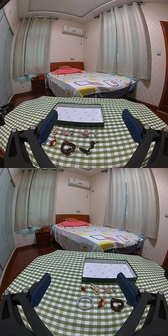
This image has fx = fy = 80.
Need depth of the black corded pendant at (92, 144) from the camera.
It's about 246 mm away.

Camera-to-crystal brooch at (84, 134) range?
It's about 309 mm away.

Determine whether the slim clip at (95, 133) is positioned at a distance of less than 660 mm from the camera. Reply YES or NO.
YES

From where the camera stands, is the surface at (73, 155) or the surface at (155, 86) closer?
The surface at (73, 155), it seems.

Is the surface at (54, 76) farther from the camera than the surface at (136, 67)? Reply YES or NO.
YES

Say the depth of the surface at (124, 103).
The surface at (124, 103) sits about 638 mm away.

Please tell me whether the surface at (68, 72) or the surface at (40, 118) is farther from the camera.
The surface at (68, 72) is further away.

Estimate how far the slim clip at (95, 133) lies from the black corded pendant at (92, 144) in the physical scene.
~74 mm

